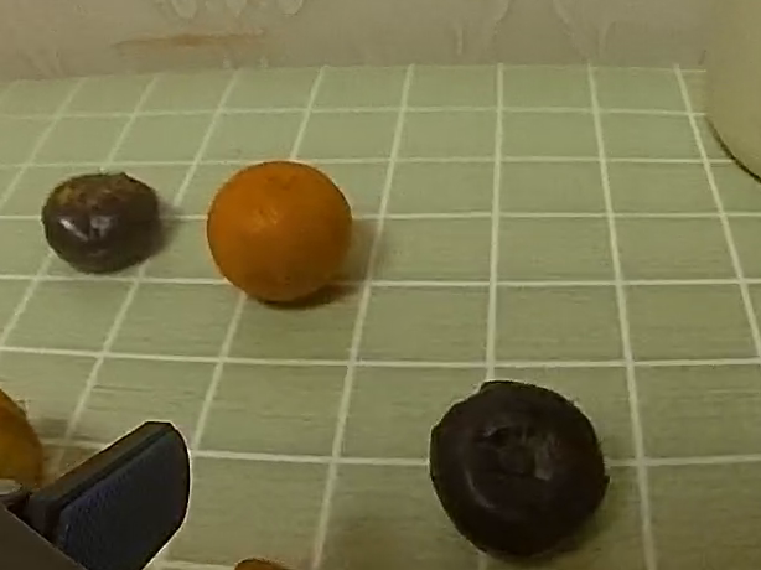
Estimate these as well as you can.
Measure the width of the orange fruit located at [280, 222] from the image. In inches, please.
About 1.7 in across.
Measure the width of the dark round fruit located at [514, 457] from the image. In inches, please.
About 1.5 in across.
Could you estimate how far the dark round fruit located at [514, 457] is from the camera (inches)?
7.8 in from the camera.
